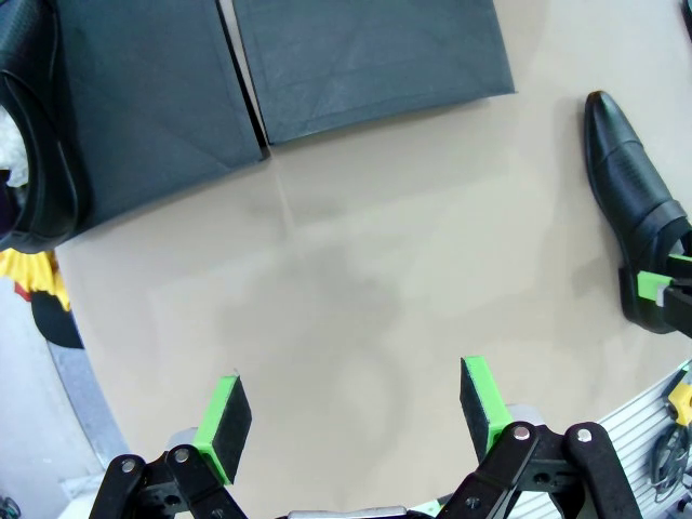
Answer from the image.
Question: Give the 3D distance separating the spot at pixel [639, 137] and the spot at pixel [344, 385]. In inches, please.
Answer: 17.9 inches.

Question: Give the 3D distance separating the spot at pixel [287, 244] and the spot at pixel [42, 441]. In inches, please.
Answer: 66.6 inches.

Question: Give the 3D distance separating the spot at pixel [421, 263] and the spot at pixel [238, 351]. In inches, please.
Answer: 7.5 inches.

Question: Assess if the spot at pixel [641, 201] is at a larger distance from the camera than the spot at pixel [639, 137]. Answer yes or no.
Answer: No.

